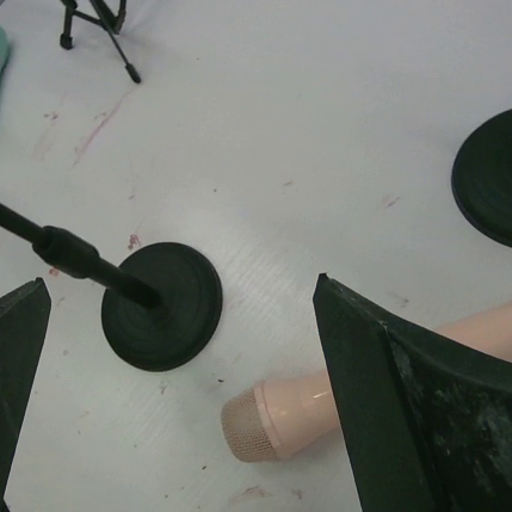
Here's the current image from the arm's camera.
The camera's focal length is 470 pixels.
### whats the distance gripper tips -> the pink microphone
approx 6.8 in

